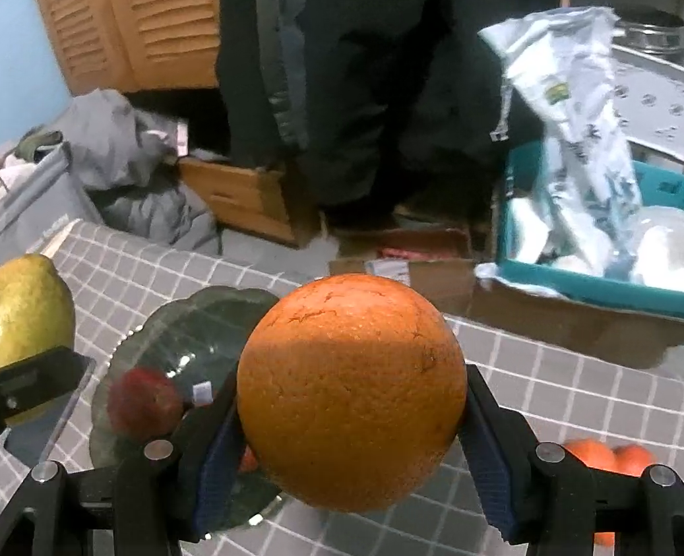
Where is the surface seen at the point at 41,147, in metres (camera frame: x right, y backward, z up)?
(-0.569, -0.584, 0.241)

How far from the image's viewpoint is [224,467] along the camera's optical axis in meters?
0.080

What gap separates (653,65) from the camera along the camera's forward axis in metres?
0.432

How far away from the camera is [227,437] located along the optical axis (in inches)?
3.31

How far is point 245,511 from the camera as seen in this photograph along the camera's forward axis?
292mm

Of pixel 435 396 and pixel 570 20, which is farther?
pixel 570 20

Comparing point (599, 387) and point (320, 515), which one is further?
point (599, 387)

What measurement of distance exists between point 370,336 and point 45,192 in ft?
2.202

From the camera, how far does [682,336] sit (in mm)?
425

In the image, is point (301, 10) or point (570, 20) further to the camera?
point (301, 10)

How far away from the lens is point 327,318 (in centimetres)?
8.7

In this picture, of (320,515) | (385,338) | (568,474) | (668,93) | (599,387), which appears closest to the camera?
(568,474)

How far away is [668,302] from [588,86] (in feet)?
1.002

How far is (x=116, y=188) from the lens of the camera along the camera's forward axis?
82.1 centimetres

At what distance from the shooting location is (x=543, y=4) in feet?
1.523

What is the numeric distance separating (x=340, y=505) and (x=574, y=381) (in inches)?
12.18

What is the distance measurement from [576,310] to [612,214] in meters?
0.135

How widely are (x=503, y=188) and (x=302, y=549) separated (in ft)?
1.691

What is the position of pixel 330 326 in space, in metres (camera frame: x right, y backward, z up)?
(-0.002, -0.086, -0.010)

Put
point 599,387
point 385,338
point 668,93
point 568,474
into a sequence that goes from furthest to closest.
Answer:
point 668,93 → point 599,387 → point 385,338 → point 568,474

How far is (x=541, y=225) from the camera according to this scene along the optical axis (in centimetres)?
51.8

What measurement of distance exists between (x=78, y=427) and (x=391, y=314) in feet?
1.449

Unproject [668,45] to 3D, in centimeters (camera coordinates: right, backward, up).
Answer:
(59.4, -46.9, 42.4)
